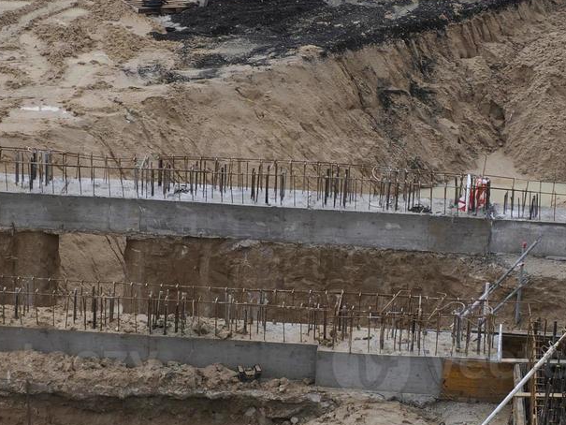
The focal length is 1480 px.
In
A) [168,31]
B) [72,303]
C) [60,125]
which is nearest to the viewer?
[72,303]

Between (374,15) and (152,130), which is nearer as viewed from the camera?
(152,130)

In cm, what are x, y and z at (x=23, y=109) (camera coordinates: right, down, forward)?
(-377, -151, 2174)

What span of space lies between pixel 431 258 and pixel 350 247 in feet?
3.39

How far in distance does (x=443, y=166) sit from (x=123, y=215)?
7554 mm

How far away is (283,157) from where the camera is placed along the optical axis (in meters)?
22.3

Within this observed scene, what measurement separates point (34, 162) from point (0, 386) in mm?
3681

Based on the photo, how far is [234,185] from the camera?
19.8m

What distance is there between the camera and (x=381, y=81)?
81.9 ft

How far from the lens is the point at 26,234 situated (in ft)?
60.9

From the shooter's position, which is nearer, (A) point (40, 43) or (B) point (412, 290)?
(B) point (412, 290)

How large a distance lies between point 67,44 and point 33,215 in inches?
254

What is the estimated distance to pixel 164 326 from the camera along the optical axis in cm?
1633

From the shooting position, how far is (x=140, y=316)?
55.2ft

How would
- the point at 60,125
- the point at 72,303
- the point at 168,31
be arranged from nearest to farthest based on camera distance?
the point at 72,303 < the point at 60,125 < the point at 168,31

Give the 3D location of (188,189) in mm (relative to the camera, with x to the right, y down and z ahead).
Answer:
(-1195, -292, 18820)

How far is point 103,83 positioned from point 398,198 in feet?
19.8

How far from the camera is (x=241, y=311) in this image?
1859 cm

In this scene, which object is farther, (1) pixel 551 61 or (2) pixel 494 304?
(1) pixel 551 61

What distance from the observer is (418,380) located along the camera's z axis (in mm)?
15852

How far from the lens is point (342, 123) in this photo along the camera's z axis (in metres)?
23.8

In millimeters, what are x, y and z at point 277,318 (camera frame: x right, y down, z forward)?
(-68, 1323, 18486)

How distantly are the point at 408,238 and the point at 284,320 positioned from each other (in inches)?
72.8
